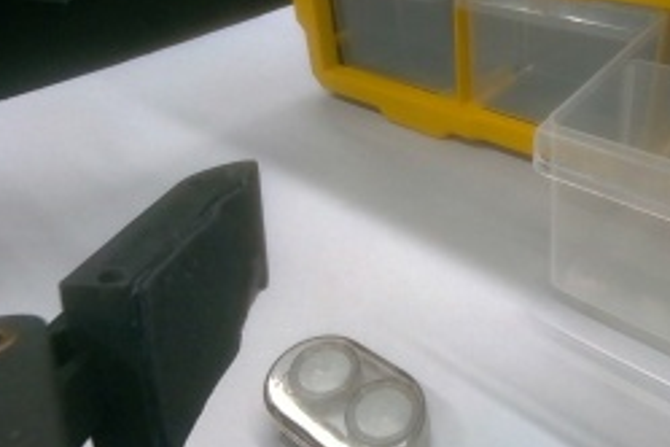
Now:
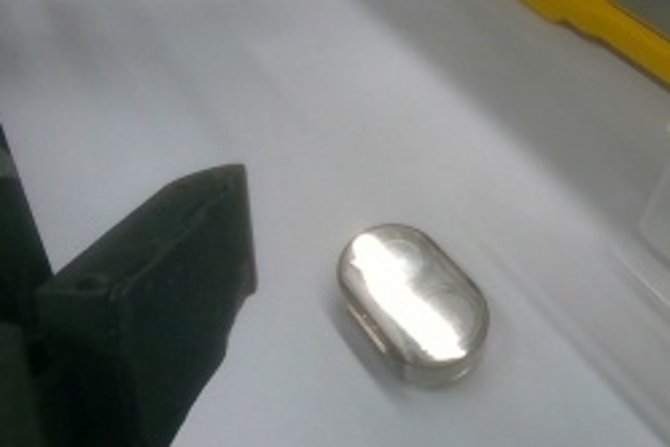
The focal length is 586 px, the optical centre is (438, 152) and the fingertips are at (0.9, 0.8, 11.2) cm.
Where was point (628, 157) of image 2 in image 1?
[534, 233]
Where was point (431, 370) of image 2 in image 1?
out of view
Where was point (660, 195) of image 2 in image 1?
[557, 244]
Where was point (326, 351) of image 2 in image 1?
out of view
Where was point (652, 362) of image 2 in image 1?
[599, 407]
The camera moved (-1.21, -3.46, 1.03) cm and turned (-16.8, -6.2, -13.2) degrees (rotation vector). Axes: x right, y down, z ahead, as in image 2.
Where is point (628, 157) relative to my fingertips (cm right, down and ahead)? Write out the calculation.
Match in image 1: (534, 233)
Lens distortion: small
With the camera's turn undone = (534, 233) rotated by (16.8, 6.2, 13.2) degrees = (598, 89)
Disparity in y = 89 - 157 = -68 px
Pixels from centre = 89 - 152 = -63 px
Depth = (focal length * move down - pixels from centre * move ahead) / disparity = (586 * (-3.46) - (-63) * 1.03) / (-68) = (-2027.56 - (-64.89)) / (-68) = -1962.67 / (-68) = 28.9 cm
Right of the camera = (x - centre x) * depth / focal length = (628 - 438) * 28.9 / 586 = 9.4 cm
Down from the camera = (y - centre y) * depth / focal length = (157 - 152) * 28.9 / 586 = 0.2 cm
Offset = (right, down, depth) - fingertips = (9.4, 0.2, 28.9) - (0.9, 0.8, 11.2) = (8.5, -0.6, 17.7) cm
Between the fingers? no
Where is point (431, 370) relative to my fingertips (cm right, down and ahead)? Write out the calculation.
Match in image 1: out of view, so can't triangulate
Estimated depth: about 19.6 cm
Right of the camera = (x - centre x) * depth / focal length = (431 - 438) * 19.6 / 586 = -0.2 cm
Down from the camera = (y - centre y) * depth / focal length = (370 - 152) * 19.6 / 586 = 7.3 cm
Offset = (right, down, depth) - fingertips = (-0.2, 7.3, 19.6) - (0.9, 0.8, 11.2) = (-1.1, 6.5, 8.4) cm
Between the fingers? no
